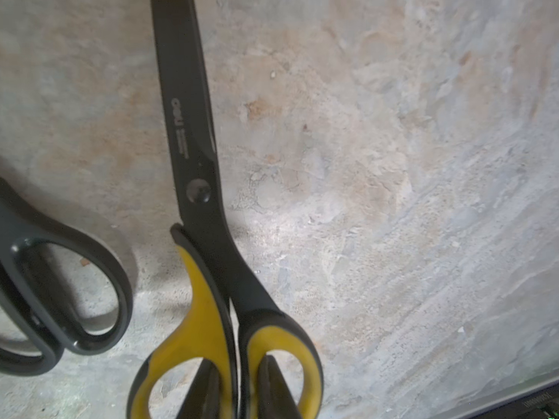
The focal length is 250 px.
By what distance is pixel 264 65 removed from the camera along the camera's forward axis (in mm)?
87

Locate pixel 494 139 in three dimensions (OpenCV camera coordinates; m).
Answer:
(0.101, -0.031, 0.139)

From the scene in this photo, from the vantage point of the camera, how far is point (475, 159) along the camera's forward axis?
13.9 cm

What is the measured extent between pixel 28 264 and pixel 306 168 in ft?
0.349

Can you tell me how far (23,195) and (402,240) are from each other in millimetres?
163

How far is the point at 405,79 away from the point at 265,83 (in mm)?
57

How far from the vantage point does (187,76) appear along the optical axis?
0.245 feet

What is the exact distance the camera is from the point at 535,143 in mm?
149

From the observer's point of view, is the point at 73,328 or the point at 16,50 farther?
the point at 73,328

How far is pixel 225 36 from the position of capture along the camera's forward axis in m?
0.079

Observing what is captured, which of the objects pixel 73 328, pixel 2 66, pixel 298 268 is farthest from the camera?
pixel 298 268

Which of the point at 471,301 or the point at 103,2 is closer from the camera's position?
the point at 103,2

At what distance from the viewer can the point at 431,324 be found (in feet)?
0.606

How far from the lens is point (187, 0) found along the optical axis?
7.0 cm

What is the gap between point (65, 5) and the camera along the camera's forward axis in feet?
0.203

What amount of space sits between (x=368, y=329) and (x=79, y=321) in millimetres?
155

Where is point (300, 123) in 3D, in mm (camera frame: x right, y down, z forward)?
(7, -30, 99)

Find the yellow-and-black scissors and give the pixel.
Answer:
(199, 202)
